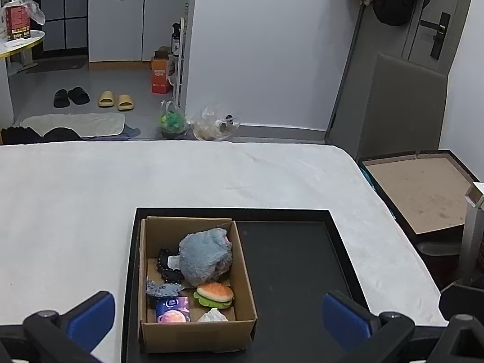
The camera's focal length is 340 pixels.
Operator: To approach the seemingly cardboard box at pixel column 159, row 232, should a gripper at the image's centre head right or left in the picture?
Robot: left
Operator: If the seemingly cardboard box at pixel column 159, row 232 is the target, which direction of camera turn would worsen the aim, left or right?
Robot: right
